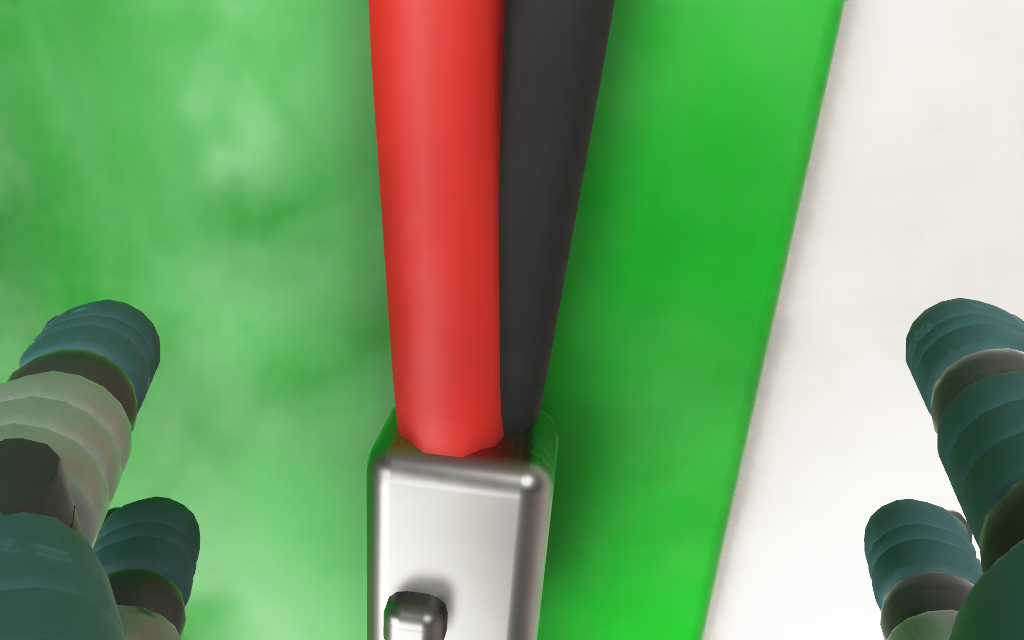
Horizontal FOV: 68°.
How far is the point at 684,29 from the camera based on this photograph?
131 millimetres

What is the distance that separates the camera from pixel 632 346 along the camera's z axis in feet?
0.510

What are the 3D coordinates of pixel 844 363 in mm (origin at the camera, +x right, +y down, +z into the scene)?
(74, 10, 168)

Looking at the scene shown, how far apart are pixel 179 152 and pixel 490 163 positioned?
6.3 centimetres

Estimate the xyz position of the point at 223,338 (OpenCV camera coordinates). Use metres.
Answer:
(-0.059, 0.004, 0.155)

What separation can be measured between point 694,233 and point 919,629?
0.248 feet

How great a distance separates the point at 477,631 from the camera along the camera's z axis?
0.146m

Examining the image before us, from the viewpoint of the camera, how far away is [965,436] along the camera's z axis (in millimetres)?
86

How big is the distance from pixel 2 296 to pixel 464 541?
0.105 metres

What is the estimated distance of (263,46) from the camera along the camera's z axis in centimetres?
13.3

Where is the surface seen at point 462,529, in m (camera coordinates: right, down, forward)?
(-0.009, 0.038, 0.137)

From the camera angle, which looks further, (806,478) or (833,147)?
(806,478)

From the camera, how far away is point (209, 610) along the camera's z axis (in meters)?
0.184

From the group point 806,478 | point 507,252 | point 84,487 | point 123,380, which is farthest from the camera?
point 806,478

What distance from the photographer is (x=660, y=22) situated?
0.430ft

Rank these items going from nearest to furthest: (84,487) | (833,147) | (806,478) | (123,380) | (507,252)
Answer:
(84,487)
(123,380)
(507,252)
(833,147)
(806,478)

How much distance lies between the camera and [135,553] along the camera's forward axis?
0.118 m

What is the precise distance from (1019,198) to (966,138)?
0.059 feet

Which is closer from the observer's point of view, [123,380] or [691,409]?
[123,380]

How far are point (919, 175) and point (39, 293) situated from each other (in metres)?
0.178

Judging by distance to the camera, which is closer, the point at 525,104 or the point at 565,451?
the point at 525,104

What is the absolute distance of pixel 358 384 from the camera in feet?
0.523

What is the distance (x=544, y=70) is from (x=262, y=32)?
0.173 ft
